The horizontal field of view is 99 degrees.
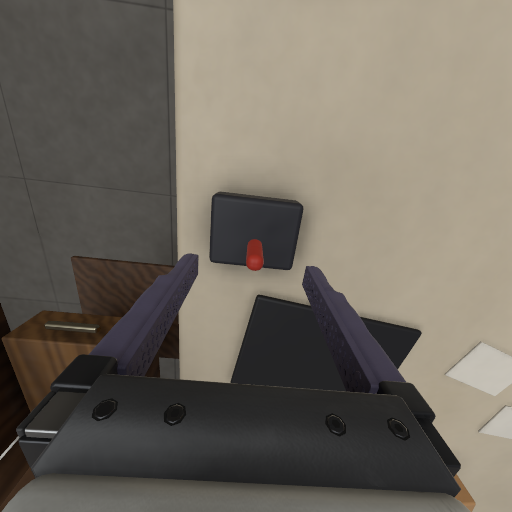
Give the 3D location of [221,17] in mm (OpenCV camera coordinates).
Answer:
(-32, -220, 201)

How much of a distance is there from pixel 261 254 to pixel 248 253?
0.42 inches

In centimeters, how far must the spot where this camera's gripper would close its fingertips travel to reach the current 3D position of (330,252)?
15.8

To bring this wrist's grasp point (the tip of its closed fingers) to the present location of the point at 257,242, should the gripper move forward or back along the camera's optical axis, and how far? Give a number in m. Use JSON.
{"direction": "forward", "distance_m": 0.032}

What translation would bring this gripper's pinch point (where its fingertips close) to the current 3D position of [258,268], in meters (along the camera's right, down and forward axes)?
(0.005, -0.001, 0.003)

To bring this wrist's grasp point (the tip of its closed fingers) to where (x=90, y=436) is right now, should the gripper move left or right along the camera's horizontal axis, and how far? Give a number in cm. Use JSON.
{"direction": "left", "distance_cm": 3.0}

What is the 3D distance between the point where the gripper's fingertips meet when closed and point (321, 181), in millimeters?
154

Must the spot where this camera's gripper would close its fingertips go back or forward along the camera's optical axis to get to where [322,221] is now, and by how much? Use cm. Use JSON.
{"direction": "forward", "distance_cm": 10.5}

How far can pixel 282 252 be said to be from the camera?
25.0cm

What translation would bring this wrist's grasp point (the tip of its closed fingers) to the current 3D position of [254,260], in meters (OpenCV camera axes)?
(0.002, -0.007, 0.000)

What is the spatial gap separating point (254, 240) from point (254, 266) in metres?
0.04

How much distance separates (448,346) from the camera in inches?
13.79

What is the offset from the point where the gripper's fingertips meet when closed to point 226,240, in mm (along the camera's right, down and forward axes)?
(-30, -28, 77)

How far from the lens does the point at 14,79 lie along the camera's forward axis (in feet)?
2.57

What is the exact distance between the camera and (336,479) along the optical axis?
1.63 inches

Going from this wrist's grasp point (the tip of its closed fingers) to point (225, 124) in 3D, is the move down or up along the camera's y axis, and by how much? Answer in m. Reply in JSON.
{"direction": "up", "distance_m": 0.151}

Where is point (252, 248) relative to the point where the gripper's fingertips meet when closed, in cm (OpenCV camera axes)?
(0.0, -1.7, 1.6)

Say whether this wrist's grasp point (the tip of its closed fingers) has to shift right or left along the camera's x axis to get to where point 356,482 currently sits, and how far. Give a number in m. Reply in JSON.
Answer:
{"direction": "right", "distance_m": 0.022}

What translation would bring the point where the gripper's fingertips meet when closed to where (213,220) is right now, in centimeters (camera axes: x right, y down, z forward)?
(-4.3, -4.9, 6.9)
